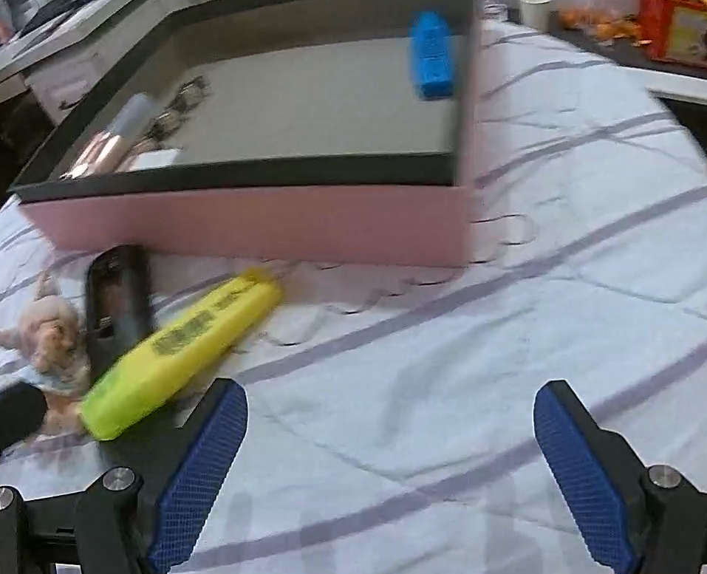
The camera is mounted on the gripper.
Which one is farther, camera-wise: the point at (349, 405) or the point at (366, 510)?
the point at (349, 405)

Find the depth of the point at (467, 450).
143 mm

Where along the depth axis is the point at (188, 434), counting from the camera?
89 mm

Work out which of the point at (575, 226) and the point at (638, 88) is closer to the camera.
the point at (575, 226)

What is the depth value of the point at (245, 230)?
201 mm

Q: distance between the point at (638, 88) and the point at (575, 226)?
134 mm

